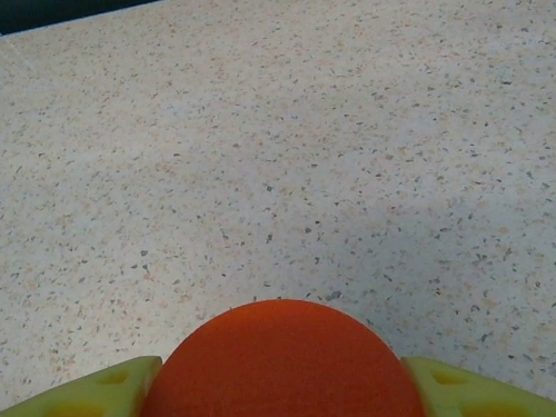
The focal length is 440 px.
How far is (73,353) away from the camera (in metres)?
0.217

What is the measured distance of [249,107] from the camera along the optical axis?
0.938 feet

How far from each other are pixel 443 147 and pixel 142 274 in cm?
17.5

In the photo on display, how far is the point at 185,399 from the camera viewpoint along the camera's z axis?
0.076m

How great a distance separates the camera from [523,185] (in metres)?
0.209

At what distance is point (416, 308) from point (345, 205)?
6.5 centimetres

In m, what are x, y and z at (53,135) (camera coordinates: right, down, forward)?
(-0.165, -0.054, 0.321)

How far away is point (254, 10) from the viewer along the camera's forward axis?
347mm

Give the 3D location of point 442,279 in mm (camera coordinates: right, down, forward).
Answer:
(73, 32, 193)

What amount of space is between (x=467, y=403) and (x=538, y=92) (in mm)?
222

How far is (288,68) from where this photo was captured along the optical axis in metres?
0.298

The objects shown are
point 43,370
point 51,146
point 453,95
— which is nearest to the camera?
point 43,370

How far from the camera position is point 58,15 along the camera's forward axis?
43.9cm

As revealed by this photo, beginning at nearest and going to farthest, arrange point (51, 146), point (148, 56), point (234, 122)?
point (234, 122) < point (51, 146) < point (148, 56)

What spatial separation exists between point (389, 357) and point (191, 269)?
0.530ft

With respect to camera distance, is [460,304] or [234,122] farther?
[234,122]

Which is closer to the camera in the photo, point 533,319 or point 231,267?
point 533,319

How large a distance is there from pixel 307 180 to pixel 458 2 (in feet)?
0.557

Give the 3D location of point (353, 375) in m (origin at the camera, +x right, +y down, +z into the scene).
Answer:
(0.014, 0.031, 0.079)

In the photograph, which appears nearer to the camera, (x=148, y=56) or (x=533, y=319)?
(x=533, y=319)

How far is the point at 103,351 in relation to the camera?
214 millimetres

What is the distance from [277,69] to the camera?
0.983 ft

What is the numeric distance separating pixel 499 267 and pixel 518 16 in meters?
0.176
